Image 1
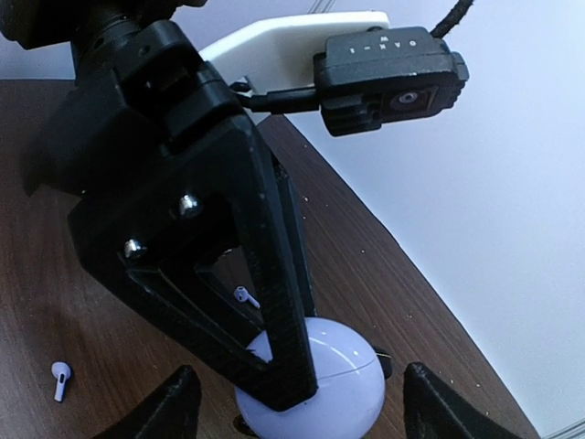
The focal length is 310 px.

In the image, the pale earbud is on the left.
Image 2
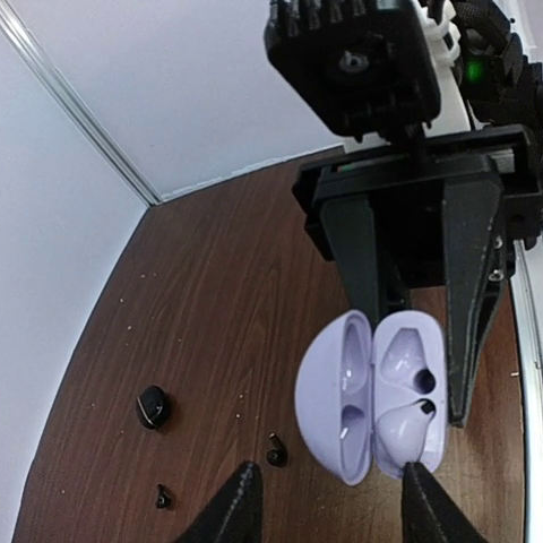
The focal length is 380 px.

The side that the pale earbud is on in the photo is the right.
